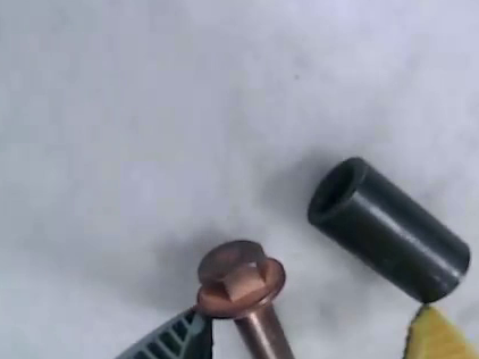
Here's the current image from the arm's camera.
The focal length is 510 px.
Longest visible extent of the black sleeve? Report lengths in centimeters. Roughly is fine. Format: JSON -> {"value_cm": 4}
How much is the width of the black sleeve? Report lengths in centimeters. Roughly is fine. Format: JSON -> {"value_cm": 2}
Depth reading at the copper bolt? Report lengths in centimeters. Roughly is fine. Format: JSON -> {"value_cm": 12}
